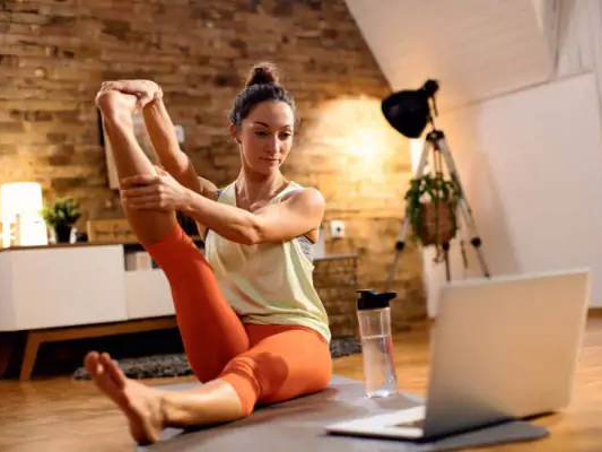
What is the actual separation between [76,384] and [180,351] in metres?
1.14

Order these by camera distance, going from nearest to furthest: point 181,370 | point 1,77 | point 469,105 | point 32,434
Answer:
point 32,434 → point 181,370 → point 1,77 → point 469,105

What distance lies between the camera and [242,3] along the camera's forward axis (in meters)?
5.48

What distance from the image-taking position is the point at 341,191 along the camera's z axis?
5702 mm

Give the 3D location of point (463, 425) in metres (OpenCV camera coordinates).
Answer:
(0.31, 0.38, 1.58)

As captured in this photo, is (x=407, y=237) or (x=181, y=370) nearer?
(x=181, y=370)

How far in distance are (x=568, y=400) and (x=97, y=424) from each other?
1.35 m

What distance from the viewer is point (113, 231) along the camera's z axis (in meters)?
4.67

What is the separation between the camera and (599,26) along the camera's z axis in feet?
15.6

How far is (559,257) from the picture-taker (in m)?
5.07

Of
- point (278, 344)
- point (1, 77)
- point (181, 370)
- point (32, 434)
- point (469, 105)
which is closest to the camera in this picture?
point (278, 344)

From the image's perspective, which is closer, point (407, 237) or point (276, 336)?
point (276, 336)

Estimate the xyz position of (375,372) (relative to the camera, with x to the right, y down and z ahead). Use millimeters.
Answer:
(194, 381, 2150)

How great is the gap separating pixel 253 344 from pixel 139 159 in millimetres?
587

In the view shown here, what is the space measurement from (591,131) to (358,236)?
1.69m

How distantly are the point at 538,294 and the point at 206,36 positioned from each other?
4.09 metres

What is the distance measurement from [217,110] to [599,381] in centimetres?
348

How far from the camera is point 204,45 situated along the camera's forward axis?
5.29 meters

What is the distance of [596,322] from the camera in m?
4.24

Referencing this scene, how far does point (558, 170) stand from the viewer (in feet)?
16.6

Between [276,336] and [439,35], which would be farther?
[439,35]

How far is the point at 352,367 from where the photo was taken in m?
3.31

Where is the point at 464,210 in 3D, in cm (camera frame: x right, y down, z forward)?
(107, -10, 539)
